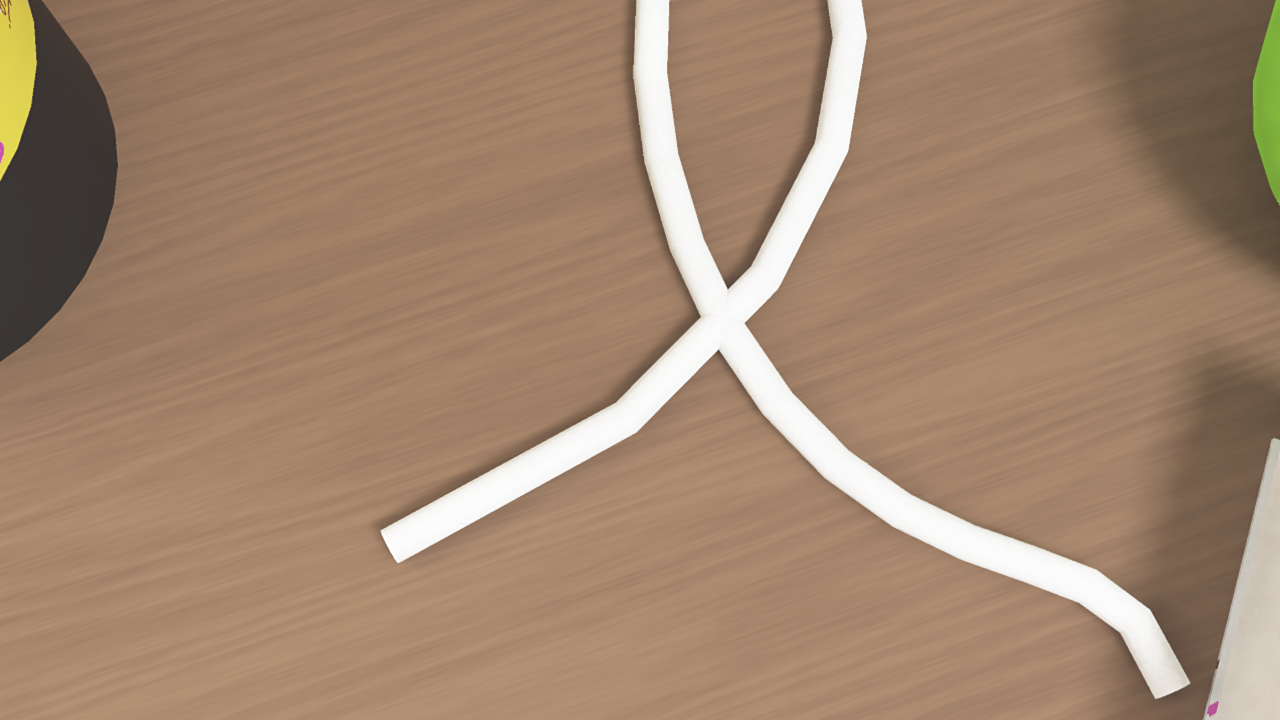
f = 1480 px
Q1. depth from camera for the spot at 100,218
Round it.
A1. 11 inches

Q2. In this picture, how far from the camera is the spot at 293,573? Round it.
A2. 10 inches

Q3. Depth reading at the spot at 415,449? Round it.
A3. 10 inches

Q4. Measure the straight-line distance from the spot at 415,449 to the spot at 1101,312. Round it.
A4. 5 inches

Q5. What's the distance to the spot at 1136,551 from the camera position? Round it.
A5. 10 inches

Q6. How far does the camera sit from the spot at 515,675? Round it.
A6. 10 inches

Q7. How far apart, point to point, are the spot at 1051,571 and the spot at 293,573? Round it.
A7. 5 inches

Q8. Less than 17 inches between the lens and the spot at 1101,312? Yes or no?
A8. yes

